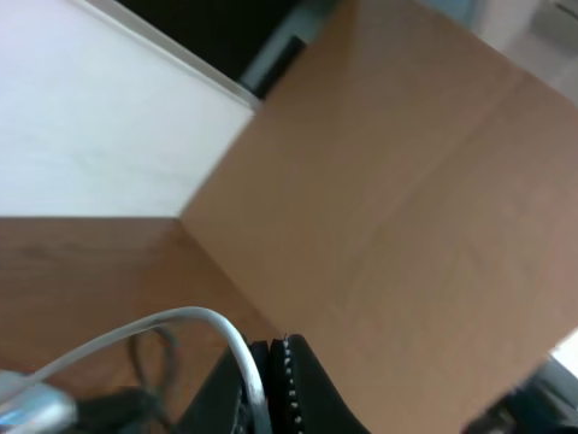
**Question:** Which of the point at (573, 84) and the point at (566, 340) is at the greater distance from the camera?
**Answer:** point at (573, 84)

**Question:** depth of the cardboard box located at (424, 181)
Give it in inches.
**Answer:** 33.3

**Question:** camera to the point at (431, 248) longer than camera to the point at (117, 362)?
**Answer:** yes

**Question:** Quick one: depth of the point at (395, 48)? Give it in inches.
**Answer:** 33.7

**Question:** How far off is the point at (258, 75) from whoever took this picture? Give it in inches.
**Answer:** 39.1

